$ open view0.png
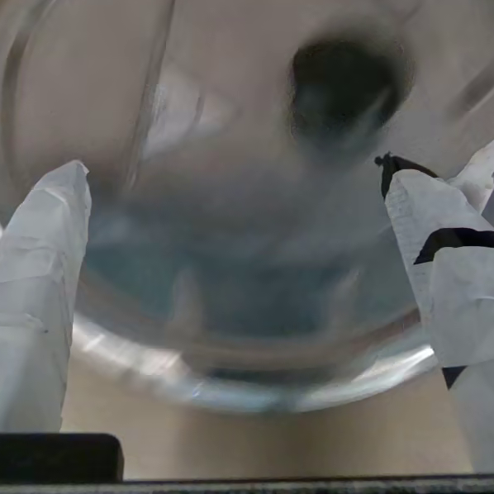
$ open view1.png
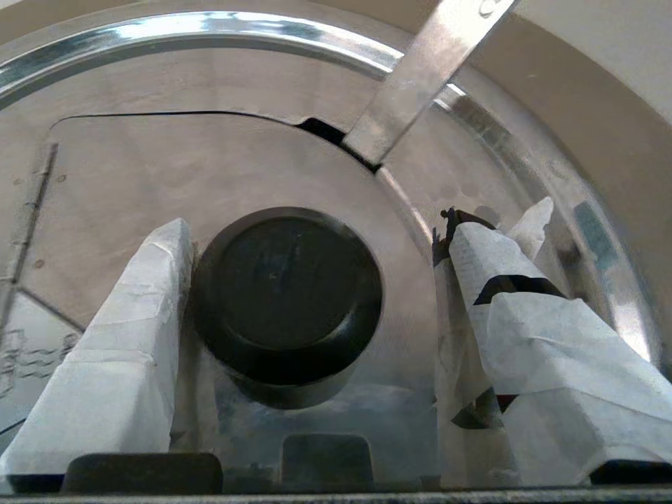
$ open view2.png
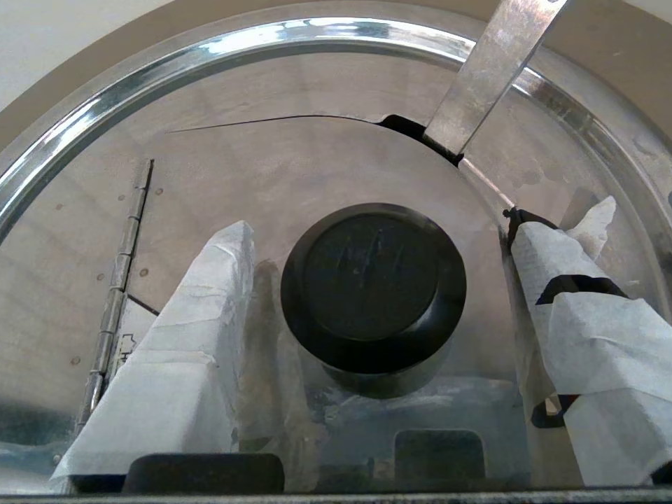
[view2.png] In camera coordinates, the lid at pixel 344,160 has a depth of 156 mm.
